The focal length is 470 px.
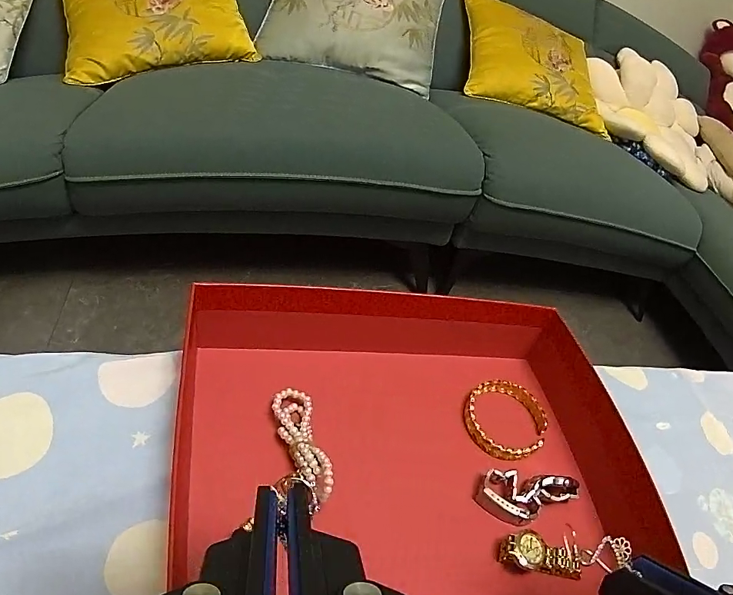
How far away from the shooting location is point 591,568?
0.700ft

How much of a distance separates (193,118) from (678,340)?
1399mm

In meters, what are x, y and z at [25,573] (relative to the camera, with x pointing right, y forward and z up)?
(-0.148, 0.143, -0.117)

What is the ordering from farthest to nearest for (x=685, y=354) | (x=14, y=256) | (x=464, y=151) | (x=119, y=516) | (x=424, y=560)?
1. (x=685, y=354)
2. (x=14, y=256)
3. (x=464, y=151)
4. (x=424, y=560)
5. (x=119, y=516)

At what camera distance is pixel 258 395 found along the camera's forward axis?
0.256 meters

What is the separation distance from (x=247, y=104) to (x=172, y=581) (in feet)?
2.489

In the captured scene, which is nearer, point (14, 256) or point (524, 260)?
point (14, 256)

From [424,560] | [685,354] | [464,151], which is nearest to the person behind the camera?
[424,560]

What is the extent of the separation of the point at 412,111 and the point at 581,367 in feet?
2.304

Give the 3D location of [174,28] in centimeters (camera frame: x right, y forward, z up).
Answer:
(-37.0, 84.3, 59.4)

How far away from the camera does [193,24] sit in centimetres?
86.2

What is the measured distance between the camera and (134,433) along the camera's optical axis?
0.217m

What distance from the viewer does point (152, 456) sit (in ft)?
0.690

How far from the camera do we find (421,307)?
0.290m

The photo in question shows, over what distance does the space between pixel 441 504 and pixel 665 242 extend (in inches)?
40.45

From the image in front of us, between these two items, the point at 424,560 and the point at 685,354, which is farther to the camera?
the point at 685,354

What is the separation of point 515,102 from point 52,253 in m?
1.160

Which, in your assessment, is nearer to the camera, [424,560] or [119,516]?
[119,516]

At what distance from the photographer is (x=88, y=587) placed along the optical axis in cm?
14.9

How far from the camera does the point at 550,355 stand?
31.1 cm

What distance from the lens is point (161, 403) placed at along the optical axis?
0.237m

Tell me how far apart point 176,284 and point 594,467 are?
0.853 m

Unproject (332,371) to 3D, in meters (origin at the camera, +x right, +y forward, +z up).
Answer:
(-0.020, 0.284, -0.044)
